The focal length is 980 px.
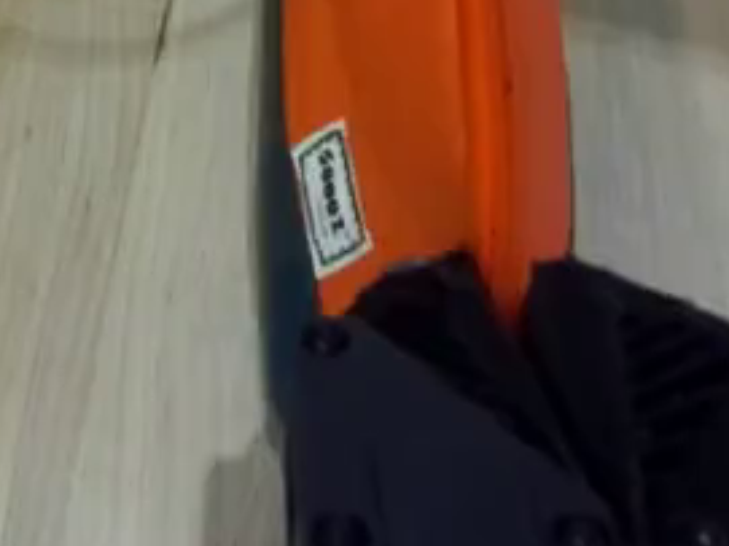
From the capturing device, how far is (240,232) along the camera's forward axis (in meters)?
0.29

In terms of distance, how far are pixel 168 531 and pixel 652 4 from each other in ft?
0.81

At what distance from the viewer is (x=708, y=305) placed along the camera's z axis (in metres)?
0.30

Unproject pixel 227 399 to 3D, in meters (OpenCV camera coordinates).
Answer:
(-0.037, 0.034, 0.265)

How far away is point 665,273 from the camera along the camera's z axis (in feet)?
1.01

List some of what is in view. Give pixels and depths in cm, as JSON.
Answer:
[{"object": "orange fabric", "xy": [429, 33], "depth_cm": 21.5}]

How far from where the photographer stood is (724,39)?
13.93 inches

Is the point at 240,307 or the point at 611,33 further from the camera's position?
the point at 611,33

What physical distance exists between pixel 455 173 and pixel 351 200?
0.03 meters

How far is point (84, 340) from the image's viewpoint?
0.866 feet

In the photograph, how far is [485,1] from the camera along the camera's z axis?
20.9cm

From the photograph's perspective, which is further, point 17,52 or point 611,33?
point 611,33

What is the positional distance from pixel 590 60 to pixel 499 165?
152 millimetres

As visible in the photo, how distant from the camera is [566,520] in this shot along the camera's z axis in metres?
0.12

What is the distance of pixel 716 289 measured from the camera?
0.31 m

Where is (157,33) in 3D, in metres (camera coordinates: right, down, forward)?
(-0.068, -0.078, 0.311)

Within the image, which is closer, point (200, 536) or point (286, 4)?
point (200, 536)

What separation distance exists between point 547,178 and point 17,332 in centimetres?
14.7
